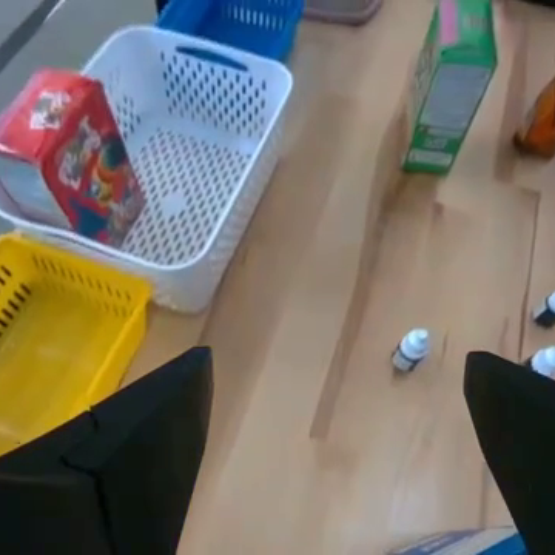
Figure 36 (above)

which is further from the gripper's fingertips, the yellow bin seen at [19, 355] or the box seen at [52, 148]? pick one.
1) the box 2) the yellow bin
2) the yellow bin
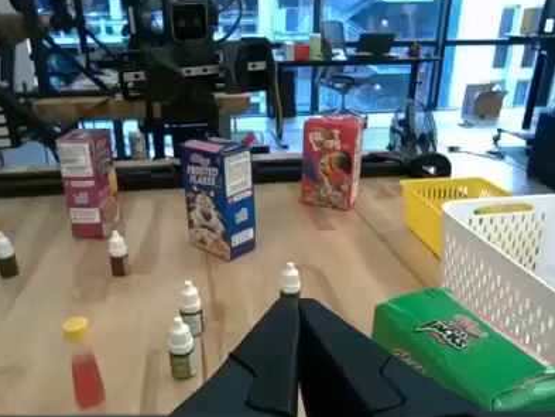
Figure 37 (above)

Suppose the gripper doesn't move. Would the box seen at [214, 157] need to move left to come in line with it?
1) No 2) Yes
1) No
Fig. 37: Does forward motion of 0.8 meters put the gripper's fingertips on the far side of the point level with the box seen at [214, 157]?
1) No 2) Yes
2) Yes
